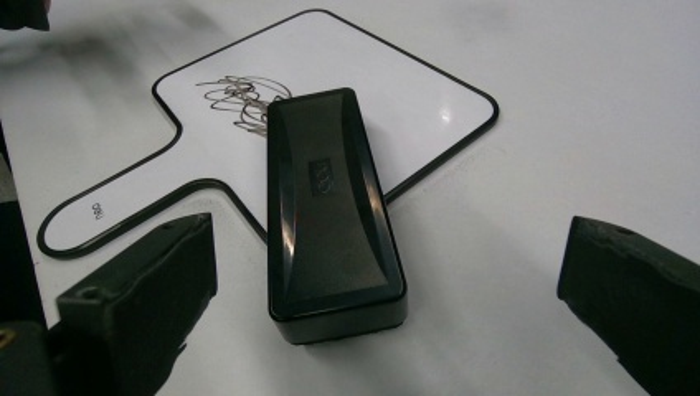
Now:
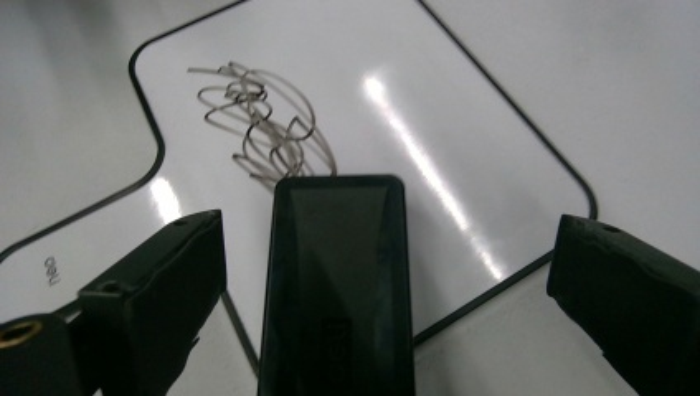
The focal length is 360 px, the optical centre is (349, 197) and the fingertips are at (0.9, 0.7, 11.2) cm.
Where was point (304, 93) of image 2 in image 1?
[281, 83]
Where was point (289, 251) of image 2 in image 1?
[281, 134]
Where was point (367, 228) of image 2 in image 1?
[333, 114]
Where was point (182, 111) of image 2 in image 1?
[193, 106]
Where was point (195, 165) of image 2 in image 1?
[206, 133]
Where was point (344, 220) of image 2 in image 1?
[316, 113]
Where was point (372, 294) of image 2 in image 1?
[343, 150]
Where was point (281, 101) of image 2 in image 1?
[265, 89]
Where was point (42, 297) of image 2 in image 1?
[91, 227]
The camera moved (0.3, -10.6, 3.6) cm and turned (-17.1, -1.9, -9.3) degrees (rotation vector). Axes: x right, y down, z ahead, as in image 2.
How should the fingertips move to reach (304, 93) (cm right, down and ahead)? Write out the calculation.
In image 1: (281, 83)
Lens distortion: small
Without the rotation = (281, 83) rotated by (17.1, 1.9, 9.3) degrees = (315, -61)
Shift in y = -61 - 93 = -154 px
Pixels from centre = -61 - 197 = -258 px
Depth = (focal length × move down - pixels from centre × move ahead) / shift = (360 × (-10.6) - (-258) × 3.6) / (-154) = (-3816 - (-928.8)) / (-154) = -2887.2 / (-154) = 18.7 cm
Right of the camera = (x - centre x) × depth / focal length = (304 - 349) × 18.7 / 360 = -2.3 cm
Down from the camera = (y - centre y) × depth / focal length = (93 - 197) × 18.7 / 360 = -5.4 cm
From the fingertips = (right, down, depth) - fingertips = (-2.3, -5.4, 18.7) - (0.9, 0.7, 11.2) = (-3.2, -6.1, 7.5) cm
Between the fingers? no
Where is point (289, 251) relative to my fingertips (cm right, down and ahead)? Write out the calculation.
In image 1: (281, 134)
Lens distortion: small
Without the rotation = (281, 134) rotated by (17.1, 1.9, 9.3) degrees = (308, 4)
Shift in y = 4 - 251 = -247 px
Pixels from centre = 4 - 197 = -193 px
Depth = (focal length × move down - pixels from centre × move ahead) / shift = (360 × (-10.6) - (-193) × 3.6) / (-247) = (-3816 - (-694.8)) / (-247) = -3121.2 / (-247) = 12.6 cm
Right of the camera = (x - centre x) × depth / focal length = (289 - 349) × 12.6 / 360 = -2.1 cm
Down from the camera = (y - centre y) × depth / focal length = (251 - 197) × 12.6 / 360 = 1.9 cm
From the fingertips = (right, down, depth) - fingertips = (-2.1, 1.9, 12.6) - (0.9, 0.7, 11.2) = (-3.0, 1.2, 1.4) cm
Between the fingers? maybe
